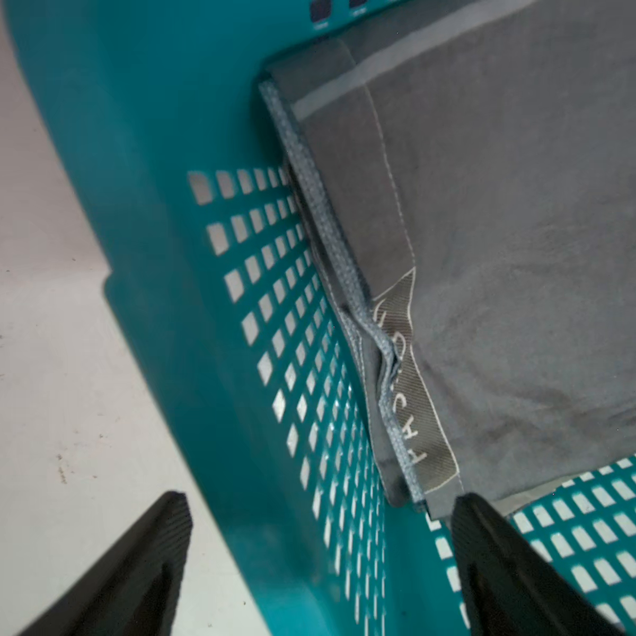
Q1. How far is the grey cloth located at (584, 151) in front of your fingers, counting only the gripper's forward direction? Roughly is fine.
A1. 9 centimeters

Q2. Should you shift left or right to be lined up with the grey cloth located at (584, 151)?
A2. right

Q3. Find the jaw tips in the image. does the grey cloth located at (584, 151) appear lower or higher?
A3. higher

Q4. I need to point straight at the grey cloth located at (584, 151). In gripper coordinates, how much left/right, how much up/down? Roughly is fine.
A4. 11 centimeters right / 8 centimeters up

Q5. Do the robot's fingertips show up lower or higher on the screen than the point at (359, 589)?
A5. higher

